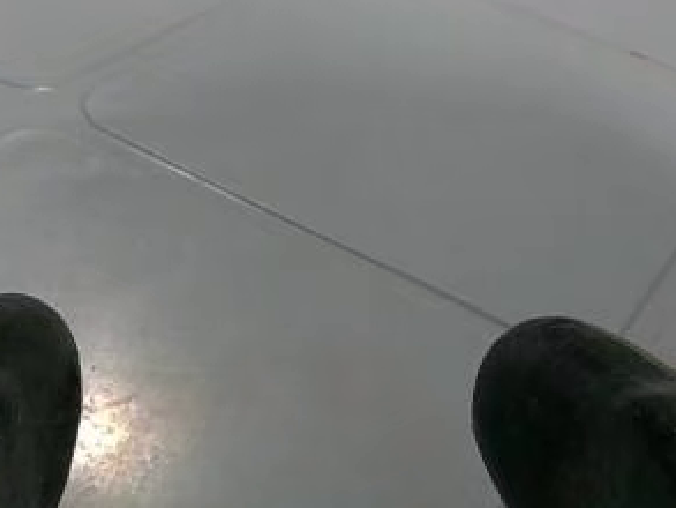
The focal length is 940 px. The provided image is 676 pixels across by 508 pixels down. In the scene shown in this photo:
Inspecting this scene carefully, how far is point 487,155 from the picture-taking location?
19.4cm

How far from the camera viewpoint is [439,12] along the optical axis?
0.24m

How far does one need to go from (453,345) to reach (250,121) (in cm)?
6.4

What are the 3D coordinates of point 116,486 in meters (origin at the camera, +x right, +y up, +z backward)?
(-0.028, -0.030, -0.118)

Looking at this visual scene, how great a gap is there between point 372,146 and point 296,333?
5.6 centimetres

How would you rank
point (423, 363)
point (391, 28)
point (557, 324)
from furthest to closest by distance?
point (391, 28)
point (423, 363)
point (557, 324)

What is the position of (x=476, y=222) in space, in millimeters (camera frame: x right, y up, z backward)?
(25, 6, -176)

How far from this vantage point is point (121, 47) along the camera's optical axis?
19.6 cm

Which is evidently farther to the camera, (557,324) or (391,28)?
(391,28)

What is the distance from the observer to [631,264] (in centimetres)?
17.7

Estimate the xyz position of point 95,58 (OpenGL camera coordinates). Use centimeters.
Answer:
(-5.0, 4.0, -19.1)

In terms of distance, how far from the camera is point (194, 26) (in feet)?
0.69

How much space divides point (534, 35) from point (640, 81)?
2.7 cm

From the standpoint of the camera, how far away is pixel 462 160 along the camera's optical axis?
0.19 metres

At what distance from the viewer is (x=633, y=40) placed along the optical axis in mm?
246

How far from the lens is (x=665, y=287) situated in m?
0.17

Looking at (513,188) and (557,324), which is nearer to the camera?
(557,324)

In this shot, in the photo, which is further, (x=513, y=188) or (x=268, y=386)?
(x=513, y=188)

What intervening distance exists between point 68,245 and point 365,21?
0.11 metres

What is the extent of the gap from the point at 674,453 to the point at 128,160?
118mm

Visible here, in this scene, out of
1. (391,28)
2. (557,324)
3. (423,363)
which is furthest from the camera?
(391,28)

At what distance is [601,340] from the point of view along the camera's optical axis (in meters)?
0.10

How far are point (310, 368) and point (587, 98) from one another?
111 mm
